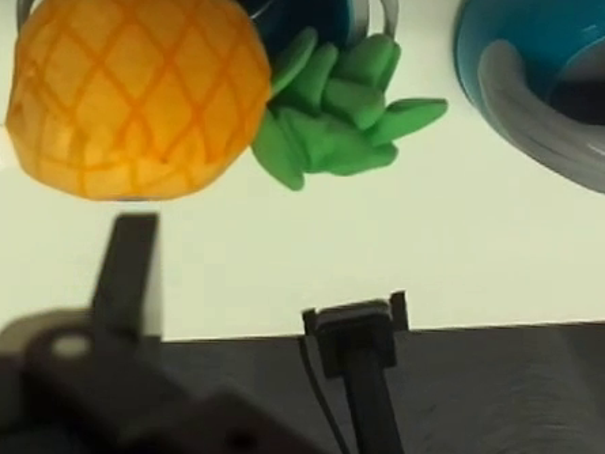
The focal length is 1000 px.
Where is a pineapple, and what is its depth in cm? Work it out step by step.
Location: (137, 99)
Edges: (12, 81), (269, 81)
Size in pixels = 269 - 12 = 257 px
True size ≈ 8.8 cm
Depth = focal length · true size / size in pixels = 1000 · 8.8 / 257 = 34.2 cm
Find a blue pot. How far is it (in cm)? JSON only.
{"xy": [597, 70], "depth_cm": 44.9}
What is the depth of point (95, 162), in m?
0.322
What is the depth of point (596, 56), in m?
0.446
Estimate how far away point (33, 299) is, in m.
0.569
